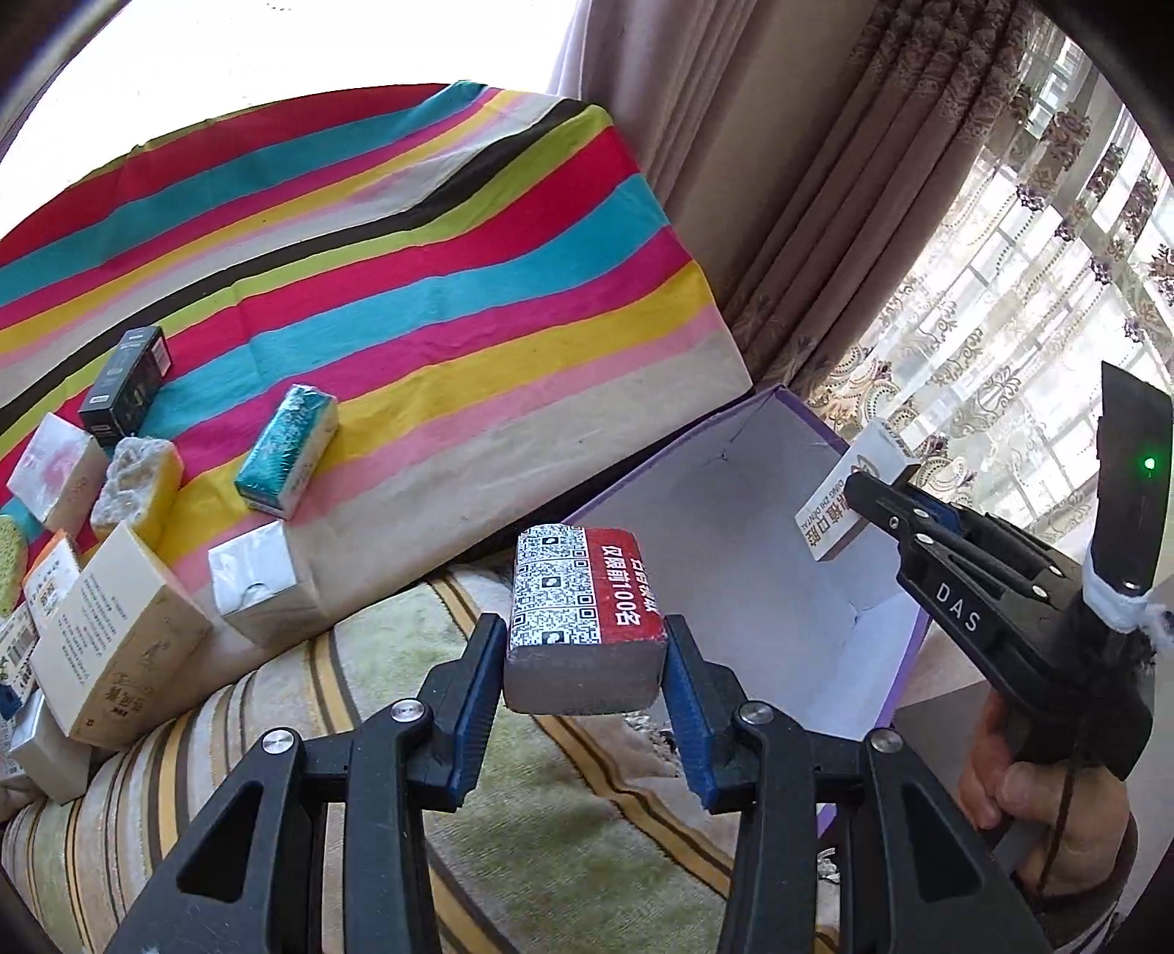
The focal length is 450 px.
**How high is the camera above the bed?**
~21.0 cm

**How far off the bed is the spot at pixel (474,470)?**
~0.0 cm

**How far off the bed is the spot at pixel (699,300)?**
~2.9 cm

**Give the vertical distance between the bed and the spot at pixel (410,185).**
~2.2 cm

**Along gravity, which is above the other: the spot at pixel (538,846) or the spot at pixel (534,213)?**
the spot at pixel (538,846)

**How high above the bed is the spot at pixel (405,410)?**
~0.0 cm

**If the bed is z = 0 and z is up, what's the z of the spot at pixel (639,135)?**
~13.2 cm

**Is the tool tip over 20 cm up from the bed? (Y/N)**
N

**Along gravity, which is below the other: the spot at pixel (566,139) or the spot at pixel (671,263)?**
the spot at pixel (671,263)

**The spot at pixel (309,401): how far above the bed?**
~2.8 cm

